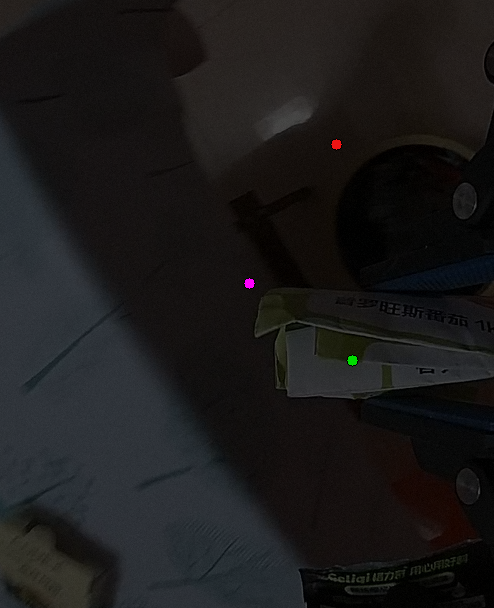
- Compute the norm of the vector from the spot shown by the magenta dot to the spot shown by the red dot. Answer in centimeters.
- approximately 66.6 centimetres
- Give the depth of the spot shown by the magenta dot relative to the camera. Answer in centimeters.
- approximately 27.9 centimetres
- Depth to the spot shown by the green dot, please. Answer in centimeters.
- approximately 10.6 centimetres
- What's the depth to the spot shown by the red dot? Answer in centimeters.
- approximately 85.3 centimetres
